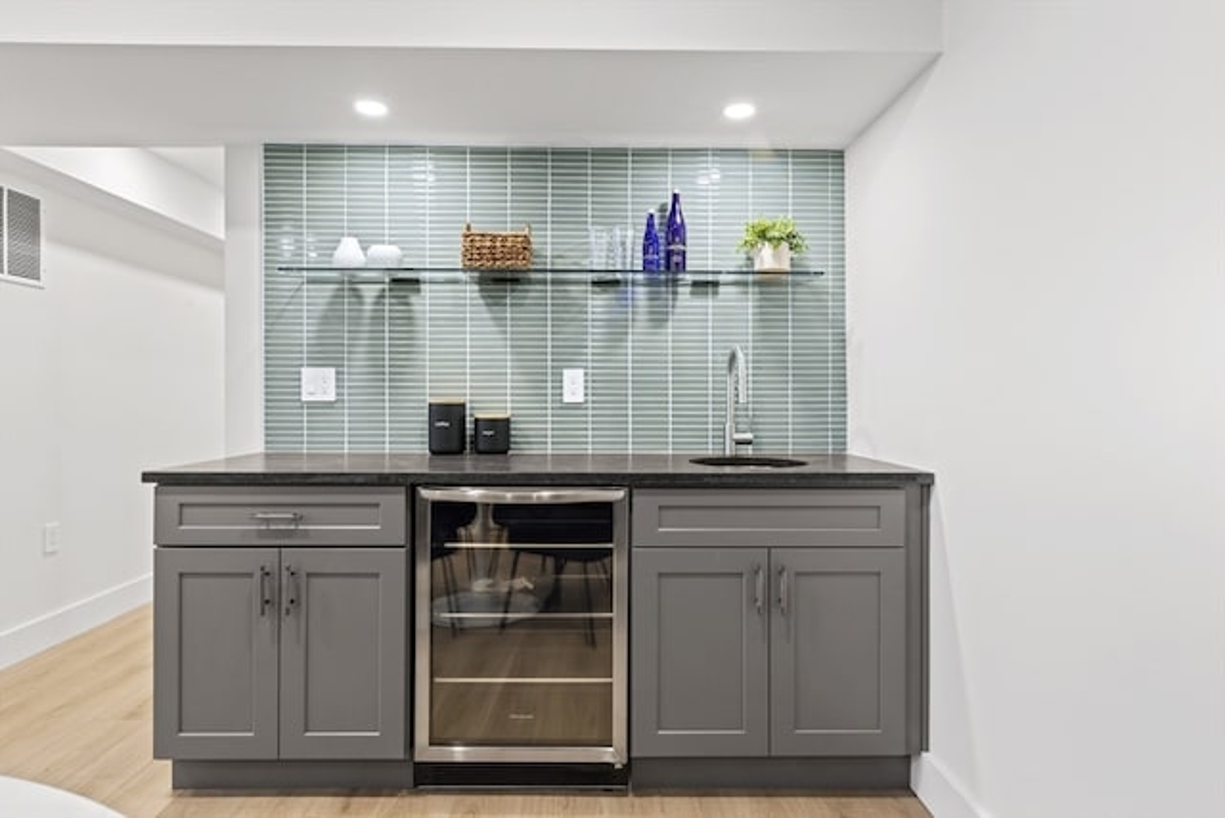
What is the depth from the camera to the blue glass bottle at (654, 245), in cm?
286.9
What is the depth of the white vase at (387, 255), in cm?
284.0
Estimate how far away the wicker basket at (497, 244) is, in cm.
279.3
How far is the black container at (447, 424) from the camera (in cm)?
282.4
